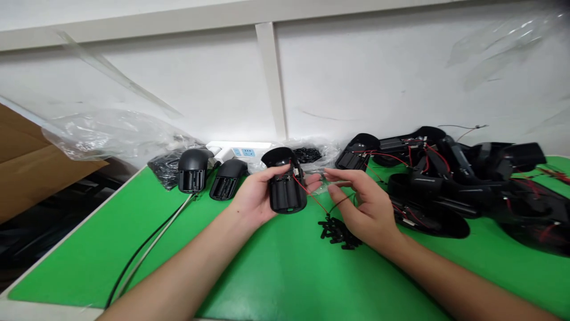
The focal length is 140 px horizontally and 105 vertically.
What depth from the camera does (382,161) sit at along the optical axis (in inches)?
13.56

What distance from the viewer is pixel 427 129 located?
330 mm

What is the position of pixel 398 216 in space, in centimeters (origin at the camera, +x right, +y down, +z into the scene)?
(19.3, 13.0, 24.6)

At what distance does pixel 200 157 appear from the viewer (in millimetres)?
318

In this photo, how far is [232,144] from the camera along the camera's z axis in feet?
1.280

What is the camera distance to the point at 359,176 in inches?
7.59

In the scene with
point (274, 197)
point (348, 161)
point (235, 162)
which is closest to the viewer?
point (274, 197)

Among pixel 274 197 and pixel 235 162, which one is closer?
pixel 274 197

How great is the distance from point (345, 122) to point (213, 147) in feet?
1.166

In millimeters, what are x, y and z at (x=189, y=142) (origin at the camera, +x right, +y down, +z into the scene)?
(-269, -66, 382)

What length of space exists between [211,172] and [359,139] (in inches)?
14.71

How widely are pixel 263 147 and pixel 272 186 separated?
184 millimetres

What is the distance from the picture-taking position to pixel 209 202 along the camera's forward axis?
1.069ft

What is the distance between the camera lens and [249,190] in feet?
0.660

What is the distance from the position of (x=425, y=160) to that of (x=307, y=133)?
0.847ft

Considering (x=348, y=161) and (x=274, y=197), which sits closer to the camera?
(x=274, y=197)

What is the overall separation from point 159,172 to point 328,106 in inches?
17.28

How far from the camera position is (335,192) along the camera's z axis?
0.198 metres

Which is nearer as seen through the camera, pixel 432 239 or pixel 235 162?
pixel 432 239

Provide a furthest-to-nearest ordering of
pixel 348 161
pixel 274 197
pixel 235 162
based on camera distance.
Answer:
1. pixel 235 162
2. pixel 348 161
3. pixel 274 197

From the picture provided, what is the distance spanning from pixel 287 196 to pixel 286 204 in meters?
0.015

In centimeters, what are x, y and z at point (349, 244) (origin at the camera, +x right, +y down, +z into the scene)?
(10.2, 18.5, 23.3)

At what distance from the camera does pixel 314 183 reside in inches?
8.76
